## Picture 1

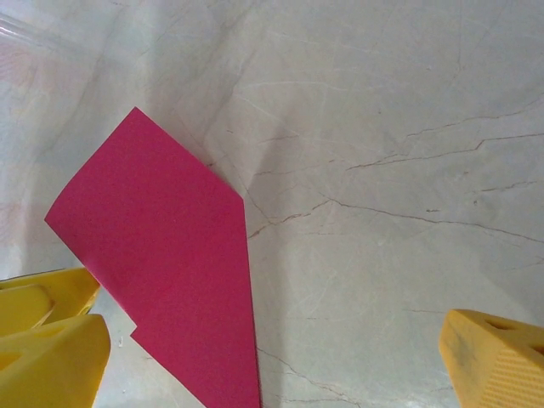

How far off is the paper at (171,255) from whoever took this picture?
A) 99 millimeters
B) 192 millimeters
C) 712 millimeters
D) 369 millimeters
B)
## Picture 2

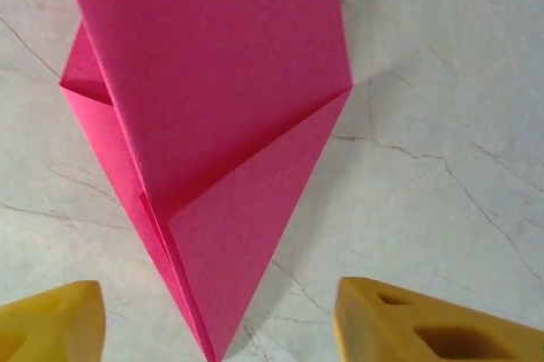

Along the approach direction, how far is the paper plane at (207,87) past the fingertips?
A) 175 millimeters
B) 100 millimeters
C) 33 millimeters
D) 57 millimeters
D)
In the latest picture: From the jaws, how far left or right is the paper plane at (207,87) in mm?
Left by 3 millimeters
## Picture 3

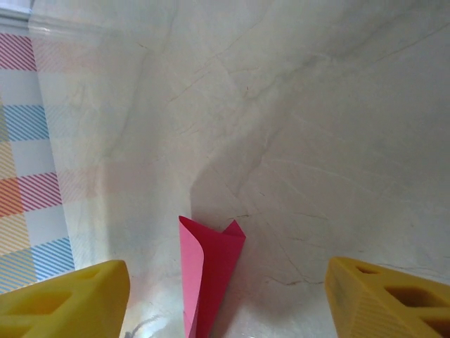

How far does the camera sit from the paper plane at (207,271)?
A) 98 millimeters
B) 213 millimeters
B)
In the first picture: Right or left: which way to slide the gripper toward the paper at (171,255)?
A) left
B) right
A)
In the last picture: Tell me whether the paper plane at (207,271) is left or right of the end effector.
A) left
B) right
A)
